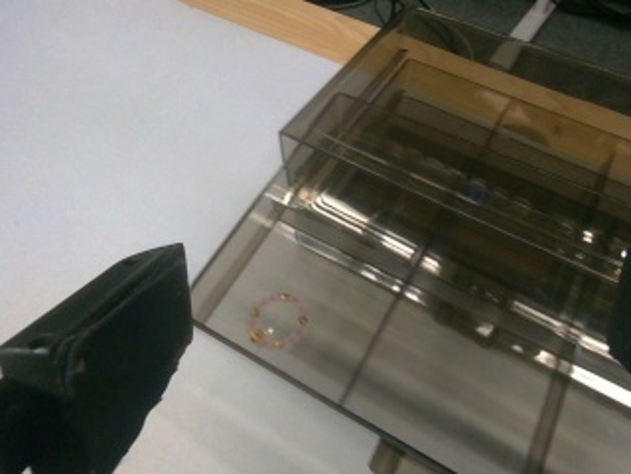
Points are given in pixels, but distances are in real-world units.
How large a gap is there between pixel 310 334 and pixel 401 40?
19.0 cm

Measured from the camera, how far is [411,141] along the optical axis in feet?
0.99

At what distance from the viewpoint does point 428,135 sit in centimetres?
29.7

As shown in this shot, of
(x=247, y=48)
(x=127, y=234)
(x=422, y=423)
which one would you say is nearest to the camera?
(x=422, y=423)

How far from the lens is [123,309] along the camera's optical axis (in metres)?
0.07

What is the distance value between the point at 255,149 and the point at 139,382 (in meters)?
0.28

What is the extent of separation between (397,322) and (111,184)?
22.9cm

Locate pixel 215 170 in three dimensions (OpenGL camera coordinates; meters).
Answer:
(-0.073, 0.049, -0.329)

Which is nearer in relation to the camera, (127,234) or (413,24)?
(413,24)

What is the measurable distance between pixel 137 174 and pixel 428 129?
8.54 inches

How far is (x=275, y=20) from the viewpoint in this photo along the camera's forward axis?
45.9cm

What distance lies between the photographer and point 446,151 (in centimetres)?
29.3

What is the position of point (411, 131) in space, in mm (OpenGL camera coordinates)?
(69, 76, -302)

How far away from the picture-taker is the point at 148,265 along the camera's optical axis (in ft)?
0.26

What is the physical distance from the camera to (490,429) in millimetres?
222

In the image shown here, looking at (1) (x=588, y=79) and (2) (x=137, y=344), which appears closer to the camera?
(2) (x=137, y=344)

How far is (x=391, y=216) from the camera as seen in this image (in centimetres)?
21.1
